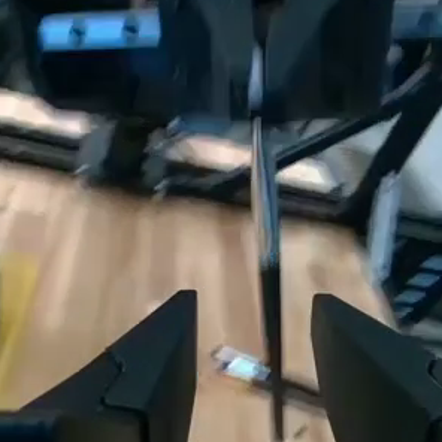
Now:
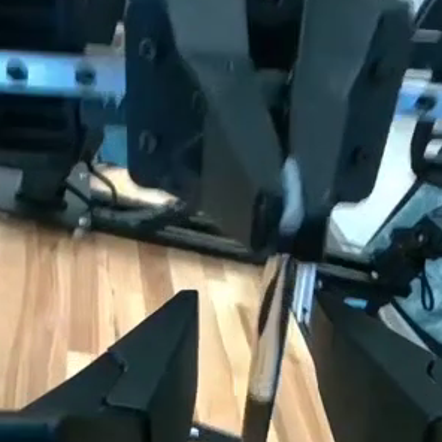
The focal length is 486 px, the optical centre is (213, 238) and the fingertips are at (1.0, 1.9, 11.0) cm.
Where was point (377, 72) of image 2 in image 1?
out of view
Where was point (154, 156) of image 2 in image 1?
[187, 87]
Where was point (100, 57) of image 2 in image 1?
[141, 10]
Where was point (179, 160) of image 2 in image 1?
[205, 87]
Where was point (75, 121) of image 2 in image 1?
[128, 71]
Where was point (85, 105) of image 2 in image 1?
[134, 55]
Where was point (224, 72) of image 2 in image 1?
[225, 4]
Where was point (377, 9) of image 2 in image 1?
out of view
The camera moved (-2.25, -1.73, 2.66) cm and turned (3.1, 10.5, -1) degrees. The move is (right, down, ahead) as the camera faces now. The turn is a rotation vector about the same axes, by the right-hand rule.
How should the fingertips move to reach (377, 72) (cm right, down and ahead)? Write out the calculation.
Same point in image 1: out of view, so can't triangulate
Estimated depth: about 13.1 cm
Right of the camera = (x - centre x) * depth / focal length = (377 - 213) * 13.1 / 486 = 4.4 cm
Down from the camera = (y - centre y) * depth / focal length = (72 - 238) * 13.1 / 486 = -4.5 cm
Offset = (right, down, depth) - fingertips = (4.4, -4.5, 13.1) - (1.0, 1.9, 11.0) = (3.4, -6.4, 2.1) cm
Between the fingers? no
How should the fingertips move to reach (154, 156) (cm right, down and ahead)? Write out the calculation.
Same point in image 1: (187, 87)
Lens distortion: small
Without the rotation = (187, 87) rotated by (-3.1, -10.5, 1) degrees = (99, 111)
Disparity in x = 99 - 154 = -55 px
Pixels from centre = 99 - 213 = -114 px
Depth = (focal length * move right - pixels from centre * move ahead) / disparity = (486 * (-2.25) - (-114) * 2.66) / (-55) = (-1093.5 - (-303.24)) / (-55) = -790.26 / (-55) = 14.4 cm
Right of the camera = (x - centre x) * depth / focal length = (154 - 213) * 14.4 / 486 = -1.7 cm
Down from the camera = (y - centre y) * depth / focal length = (156 - 238) * 14.4 / 486 = -2.4 cm
Offset = (right, down, depth) - fingertips = (-1.7, -2.4, 14.4) - (1.0, 1.9, 11.0) = (-2.7, -4.3, 3.4) cm
Between the fingers? no
